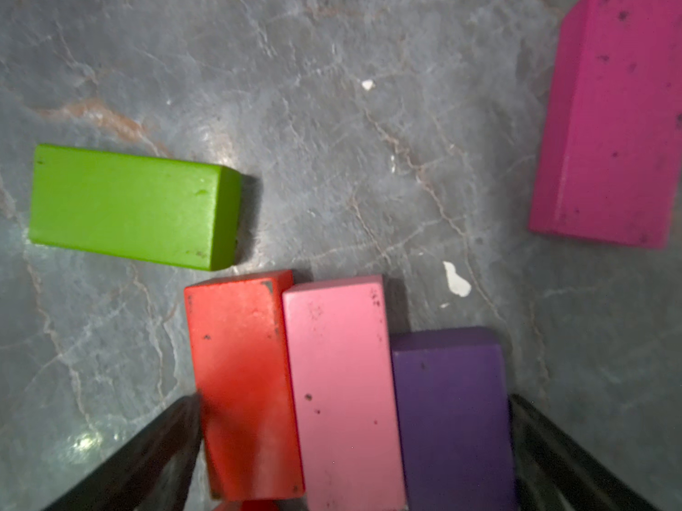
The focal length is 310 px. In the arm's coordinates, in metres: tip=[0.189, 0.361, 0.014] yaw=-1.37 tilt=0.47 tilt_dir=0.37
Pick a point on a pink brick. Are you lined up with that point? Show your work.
Pink brick: at (338, 380)
Where the gripper would land: (353, 410)
Offset right in the picture ~ -0.003 m
Offset up in the picture ~ 0.013 m
Picture right, in the arm's axes = (cos(yaw), sin(yaw)) = (cos(-1.37), sin(-1.37)) = (0.199, -0.980)
Picture up, in the arm's axes = (-sin(yaw), cos(yaw)) = (0.980, 0.199)
Move = offset right * picture right + offset up * picture up = -0.003 * (0.199, -0.980) + 0.013 * (0.980, 0.199) = (0.012, 0.006) m
Target = tip + move = (0.189, 0.361) + (0.012, 0.006) = (0.201, 0.367) m
Length of the move = sqrt(0.012**2 + 0.006**2) = 0.013 m
Lined up (within 0.02 m)? 0.013 < 0.02, so yes
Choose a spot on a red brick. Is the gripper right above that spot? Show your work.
Red brick: at (244, 380)
Where the gripper would land: (353, 410)
Offset right in the picture ~ -0.030 m
Offset up in the picture ~ 0.012 m
Picture right, in the arm's axes = (cos(yaw), sin(yaw)) = (cos(-1.37), sin(-1.37)) = (0.199, -0.980)
Picture up, in the arm's axes = (-sin(yaw), cos(yaw)) = (0.980, 0.199)
Move = offset right * picture right + offset up * picture up = -0.030 * (0.199, -0.980) + 0.012 * (0.980, 0.199) = (0.006, 0.032) m
Target = tip + move = (0.189, 0.361) + (0.006, 0.032) = (0.195, 0.393) m
Length of the move = sqrt(0.006**2 + 0.032**2) = 0.033 m
Lined up (within 0.02 m)? 0.033 >= 0.02, so no
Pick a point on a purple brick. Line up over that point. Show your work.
Purple brick: at (448, 414)
Where the gripper would land: (353, 410)
Offset right in the picture ~ 0.026 m
Offset up in the picture ~ 0.005 m
Picture right, in the arm's axes = (cos(yaw), sin(yaw)) = (cos(-1.37), sin(-1.37)) = (0.199, -0.980)
Picture up, in the arm's axes = (-sin(yaw), cos(yaw)) = (0.980, 0.199)
Move = offset right * picture right + offset up * picture up = 0.026 * (0.199, -0.980) + 0.005 * (0.980, 0.199) = (0.010, -0.024) m
Target = tip + move = (0.189, 0.361) + (0.010, -0.024) = (0.199, 0.337) m
Length of the move = sqrt(0.010**2 + (-0.024)**2) = 0.026 m
Lined up already (within 0.02 m)? 0.026 >= 0.02, so no
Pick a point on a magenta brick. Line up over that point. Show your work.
Magenta brick: at (614, 115)
Where the gripper would land: (353, 410)
Offset right in the picture ~ 0.067 m
Offset up in the picture ~ 0.080 m
Picture right, in the arm's axes = (cos(yaw), sin(yaw)) = (cos(-1.37), sin(-1.37)) = (0.199, -0.980)
Picture up, in the arm's axes = (-sin(yaw), cos(yaw)) = (0.980, 0.199)
Move = offset right * picture right + offset up * picture up = 0.067 * (0.199, -0.980) + 0.080 * (0.980, 0.199) = (0.092, -0.050) m
Target = tip + move = (0.189, 0.361) + (0.092, -0.050) = (0.281, 0.311) m
Length of the move = sqrt(0.092**2 + (-0.050)**2) = 0.105 m
Lined up already (within 0.02 m)? 0.105 >= 0.02, so no
